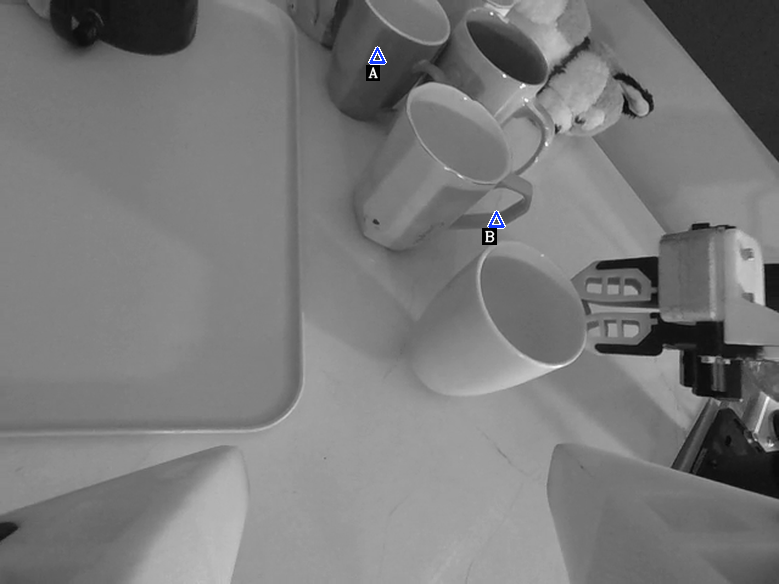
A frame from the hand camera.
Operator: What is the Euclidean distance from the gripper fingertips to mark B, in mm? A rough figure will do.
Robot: ~307 mm
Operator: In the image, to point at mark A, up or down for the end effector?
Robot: up
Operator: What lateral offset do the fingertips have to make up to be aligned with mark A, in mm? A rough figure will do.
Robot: 14 mm left
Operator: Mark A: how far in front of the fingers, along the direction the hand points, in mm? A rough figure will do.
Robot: ~346 mm
